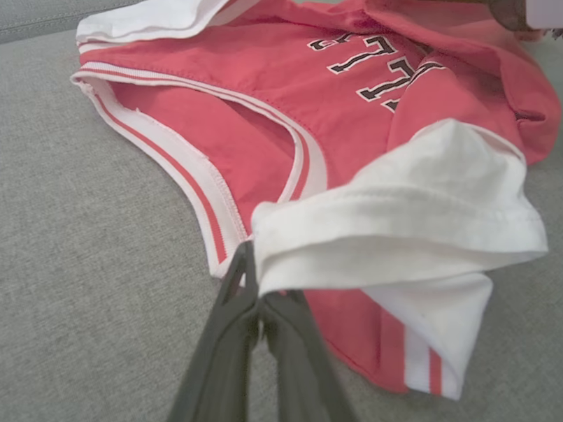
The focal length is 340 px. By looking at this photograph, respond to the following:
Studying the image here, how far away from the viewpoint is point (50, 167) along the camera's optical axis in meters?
0.16

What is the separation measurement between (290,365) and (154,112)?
0.17 meters

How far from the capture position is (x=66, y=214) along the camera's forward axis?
0.14 meters

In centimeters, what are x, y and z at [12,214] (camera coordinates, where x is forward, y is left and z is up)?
(14.1, 11.9, -0.2)

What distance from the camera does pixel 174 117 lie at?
18.5 centimetres

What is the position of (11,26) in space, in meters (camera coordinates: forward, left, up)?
(0.384, 0.324, 0.223)

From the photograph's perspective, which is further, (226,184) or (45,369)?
(226,184)

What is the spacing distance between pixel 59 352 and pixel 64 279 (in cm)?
2.9

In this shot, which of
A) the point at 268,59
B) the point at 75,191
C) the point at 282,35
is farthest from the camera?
the point at 282,35

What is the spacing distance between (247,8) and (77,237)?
8.32 inches

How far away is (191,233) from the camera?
147 mm

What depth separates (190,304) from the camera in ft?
0.42

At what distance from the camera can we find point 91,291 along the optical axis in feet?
0.41

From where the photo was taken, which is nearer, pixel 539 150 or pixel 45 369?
pixel 45 369

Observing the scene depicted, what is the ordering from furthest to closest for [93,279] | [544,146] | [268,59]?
[268,59] → [544,146] → [93,279]

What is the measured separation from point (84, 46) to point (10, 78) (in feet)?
0.18

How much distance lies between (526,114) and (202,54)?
0.674ft

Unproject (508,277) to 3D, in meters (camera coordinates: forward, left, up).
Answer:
(0.161, -0.105, -0.031)

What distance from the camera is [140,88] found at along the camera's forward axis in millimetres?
196

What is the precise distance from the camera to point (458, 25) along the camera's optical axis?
0.24 metres

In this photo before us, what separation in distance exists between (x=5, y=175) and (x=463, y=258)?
0.20 m

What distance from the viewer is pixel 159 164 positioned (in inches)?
6.48

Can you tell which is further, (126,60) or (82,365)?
(126,60)
